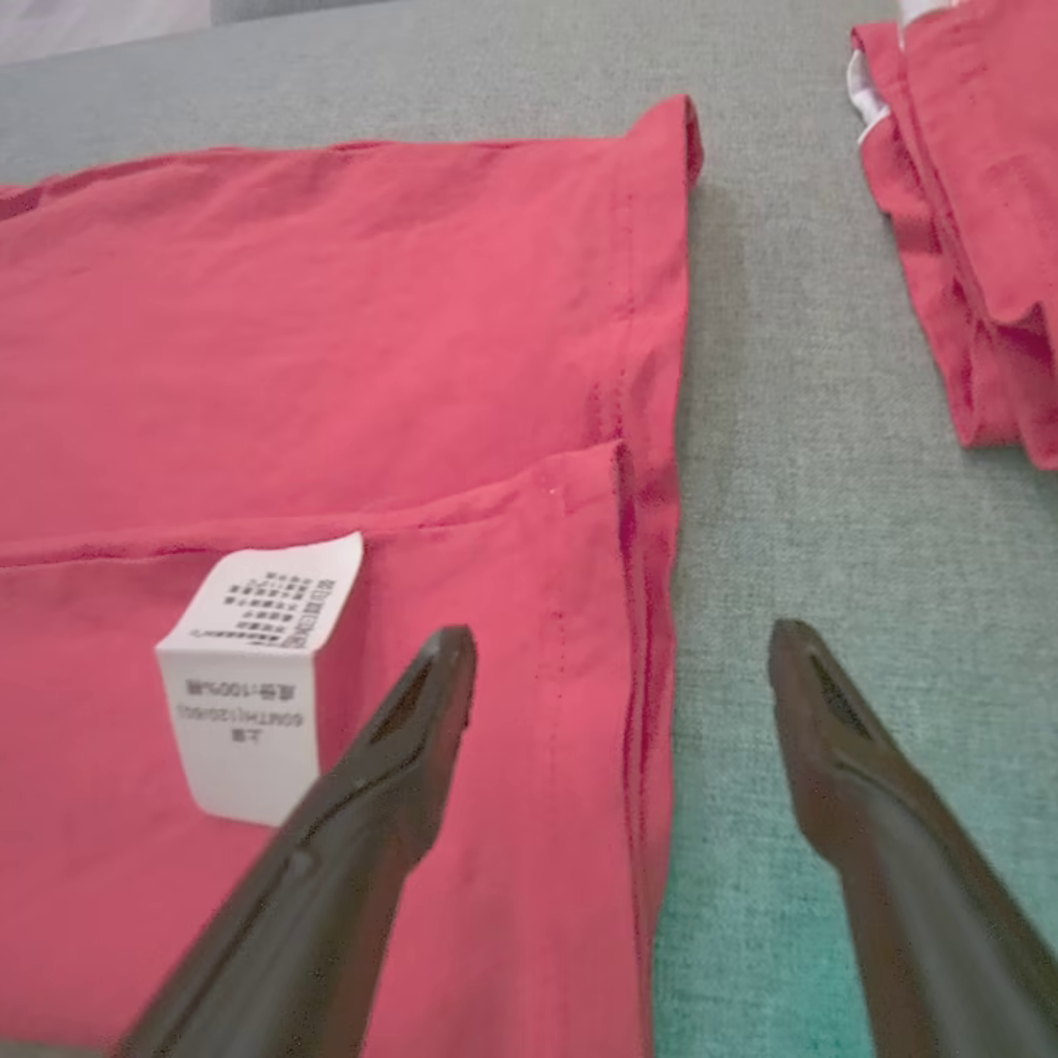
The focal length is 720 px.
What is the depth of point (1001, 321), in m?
0.14
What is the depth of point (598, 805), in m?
0.11
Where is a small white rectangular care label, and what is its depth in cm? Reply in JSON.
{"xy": [257, 669], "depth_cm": 11.4}
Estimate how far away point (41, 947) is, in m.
0.12
